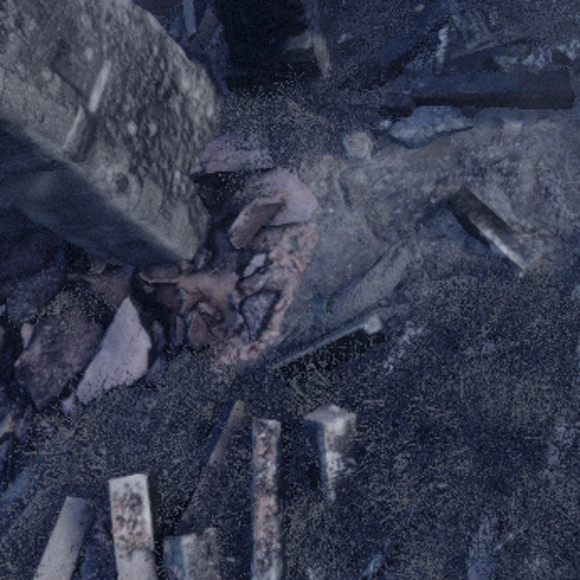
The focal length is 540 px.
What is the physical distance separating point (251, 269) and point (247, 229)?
33 centimetres

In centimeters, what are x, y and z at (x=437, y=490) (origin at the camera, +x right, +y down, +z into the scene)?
(82, 107, 296)

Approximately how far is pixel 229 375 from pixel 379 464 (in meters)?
1.31

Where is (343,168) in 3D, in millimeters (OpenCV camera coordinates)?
(464, -1024, 4386)

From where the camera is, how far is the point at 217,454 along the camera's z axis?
3536 mm

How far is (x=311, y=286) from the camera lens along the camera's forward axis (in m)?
4.09

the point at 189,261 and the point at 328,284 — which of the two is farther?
the point at 189,261

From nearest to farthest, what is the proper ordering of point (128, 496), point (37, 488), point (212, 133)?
1. point (128, 496)
2. point (37, 488)
3. point (212, 133)

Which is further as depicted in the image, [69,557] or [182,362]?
[182,362]

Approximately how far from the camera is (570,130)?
12.2 ft

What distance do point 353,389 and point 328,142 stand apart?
2290 millimetres

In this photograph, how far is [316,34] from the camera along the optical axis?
4.29m

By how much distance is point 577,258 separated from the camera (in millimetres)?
3346

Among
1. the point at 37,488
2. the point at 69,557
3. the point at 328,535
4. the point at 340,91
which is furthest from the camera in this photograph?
the point at 340,91

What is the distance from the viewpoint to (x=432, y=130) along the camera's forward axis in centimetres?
415

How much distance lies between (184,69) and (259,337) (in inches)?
88.2

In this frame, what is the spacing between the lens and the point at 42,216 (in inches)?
158

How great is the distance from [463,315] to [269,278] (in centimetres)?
153

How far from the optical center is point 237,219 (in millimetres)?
4213

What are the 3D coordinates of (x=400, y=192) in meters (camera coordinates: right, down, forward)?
(0.88, -0.77, 4.07)

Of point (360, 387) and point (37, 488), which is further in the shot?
point (37, 488)

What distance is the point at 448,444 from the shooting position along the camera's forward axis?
116 inches

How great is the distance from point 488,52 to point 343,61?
55.8 inches
